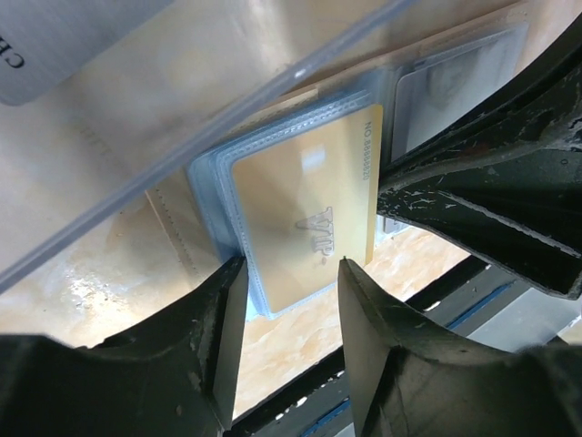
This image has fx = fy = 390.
Guess how far point <331, 367> is from the lens. Tell me briefly.
I'd say 28.6 cm.
depth from camera for point <529, 156>
Tell me briefly.
The camera is 11.1 cm from point <529, 156>.
What depth does the camera see point <207, 272> at? Tell me briefly.
It's roughly 15.3 cm from the lens.
Judge whether point <328, 157> lies more than 8.7 cm away from the camera. Yes or no?
Yes.
Find the difference in distance from the camera, point <144, 76> versus point <386, 363>. Tell me briefly.
It's 3.2 cm farther away.
Give me the range from the camera to point <292, 109>. Tell me briefly.
Around 12.7 cm.
Find the real distance, not the image one, between point <529, 156> and point <292, 109>. Tell me briefly.
That's roughly 7.2 cm.
